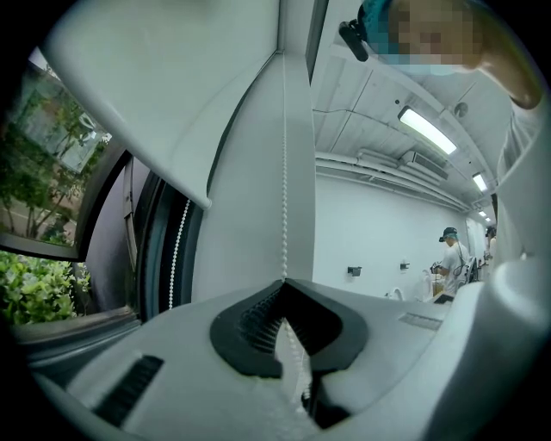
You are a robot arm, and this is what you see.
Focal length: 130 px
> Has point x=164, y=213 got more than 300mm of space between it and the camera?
No
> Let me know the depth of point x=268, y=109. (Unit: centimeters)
32.4cm
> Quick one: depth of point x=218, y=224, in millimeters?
240mm
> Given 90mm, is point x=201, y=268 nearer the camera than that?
No
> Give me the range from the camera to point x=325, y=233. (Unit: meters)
1.765m
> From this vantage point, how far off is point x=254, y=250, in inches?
9.1in
